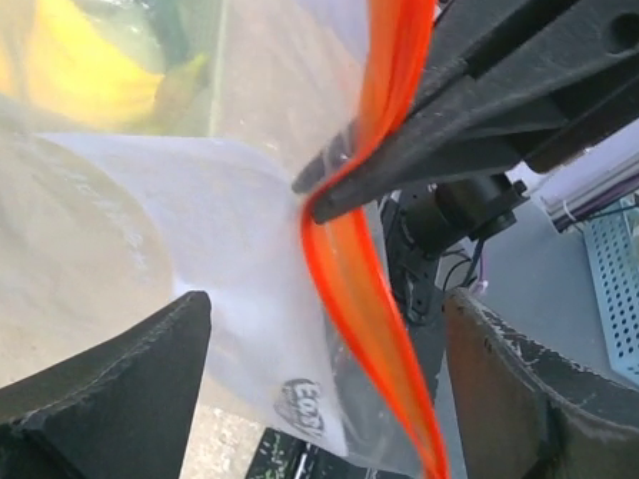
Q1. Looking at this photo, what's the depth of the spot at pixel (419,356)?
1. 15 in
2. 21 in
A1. 2

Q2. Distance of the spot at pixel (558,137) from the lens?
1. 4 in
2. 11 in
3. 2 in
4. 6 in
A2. 4

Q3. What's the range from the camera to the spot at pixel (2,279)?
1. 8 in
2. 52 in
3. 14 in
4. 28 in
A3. 3

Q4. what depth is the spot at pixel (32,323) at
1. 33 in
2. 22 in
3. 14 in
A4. 3

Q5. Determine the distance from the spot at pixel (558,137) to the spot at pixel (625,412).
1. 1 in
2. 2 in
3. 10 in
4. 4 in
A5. 4

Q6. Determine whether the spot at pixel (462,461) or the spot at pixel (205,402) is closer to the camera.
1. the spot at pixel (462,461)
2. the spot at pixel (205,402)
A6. 2

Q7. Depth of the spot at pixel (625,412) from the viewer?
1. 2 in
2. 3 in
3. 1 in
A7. 2

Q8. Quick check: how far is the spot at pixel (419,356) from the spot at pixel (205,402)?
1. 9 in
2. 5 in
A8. 1

